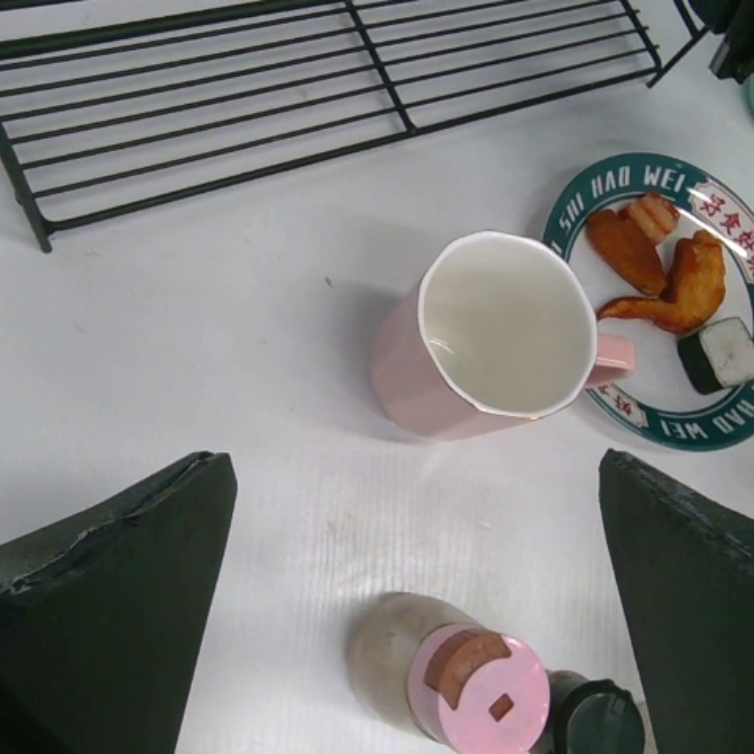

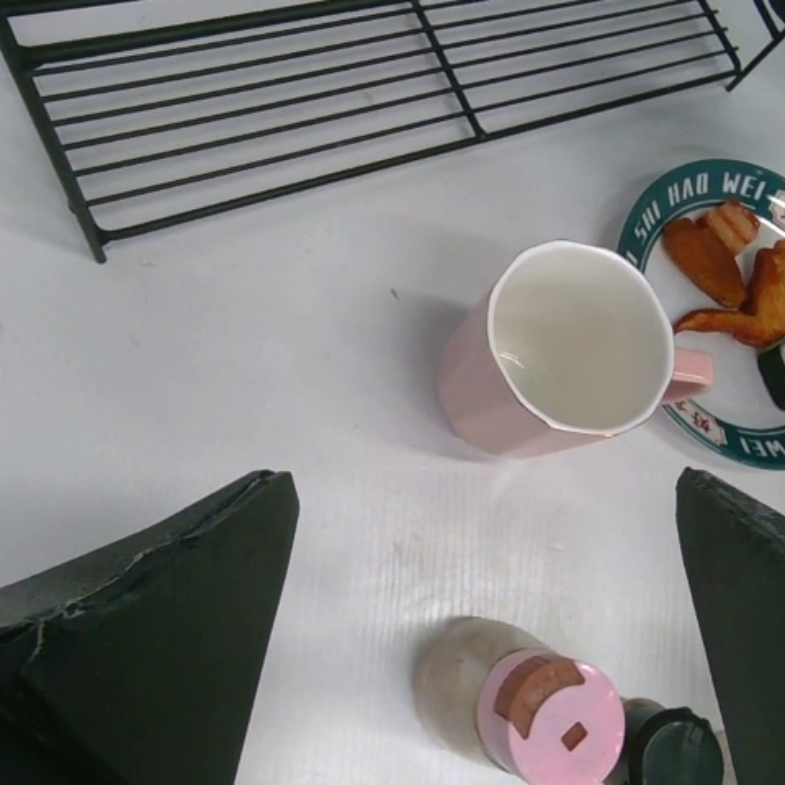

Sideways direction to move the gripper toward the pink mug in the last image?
right
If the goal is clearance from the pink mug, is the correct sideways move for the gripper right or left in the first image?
left
